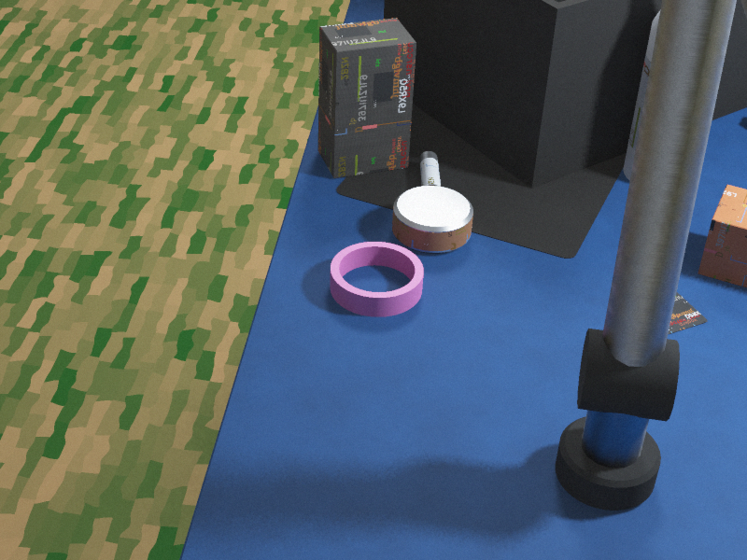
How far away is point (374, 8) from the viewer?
1.721 metres

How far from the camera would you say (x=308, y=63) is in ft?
9.706

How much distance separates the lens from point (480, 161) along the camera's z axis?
139.8 centimetres

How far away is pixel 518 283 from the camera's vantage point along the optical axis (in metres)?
1.214

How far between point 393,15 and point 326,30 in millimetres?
200

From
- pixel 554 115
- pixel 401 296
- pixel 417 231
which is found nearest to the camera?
pixel 401 296

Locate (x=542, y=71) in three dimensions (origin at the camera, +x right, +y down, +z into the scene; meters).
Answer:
(0.181, -0.223, 1.272)

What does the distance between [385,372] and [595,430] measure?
0.224 metres

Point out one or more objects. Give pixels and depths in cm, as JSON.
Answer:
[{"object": "battery", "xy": [429, 169], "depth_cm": 133.9}]

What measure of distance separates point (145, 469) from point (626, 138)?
91.9cm

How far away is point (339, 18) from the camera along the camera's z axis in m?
3.169

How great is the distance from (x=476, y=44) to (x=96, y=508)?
0.923 metres

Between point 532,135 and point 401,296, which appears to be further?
point 532,135

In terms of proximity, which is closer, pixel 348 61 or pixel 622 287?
pixel 622 287

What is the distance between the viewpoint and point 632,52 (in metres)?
1.331

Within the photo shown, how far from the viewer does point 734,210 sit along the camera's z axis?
1210 mm

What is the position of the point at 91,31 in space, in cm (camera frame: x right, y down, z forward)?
(-72.5, -63.9, 304.9)

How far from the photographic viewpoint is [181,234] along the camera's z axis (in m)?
2.356
